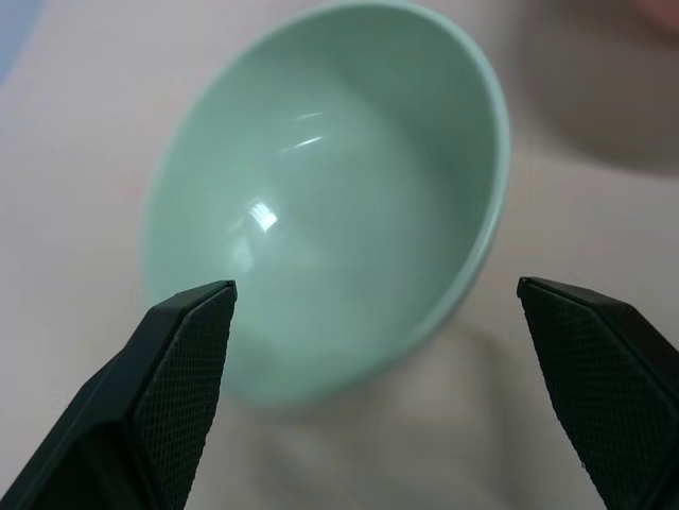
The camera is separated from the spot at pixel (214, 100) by 6.6 in.
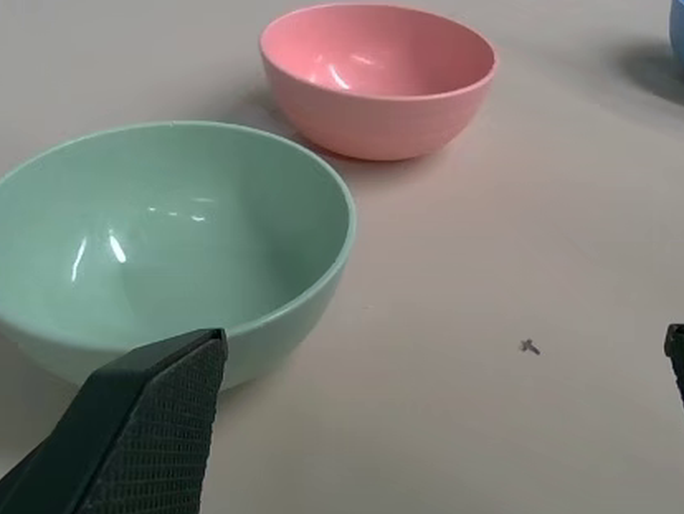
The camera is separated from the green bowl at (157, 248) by 10.9 in.
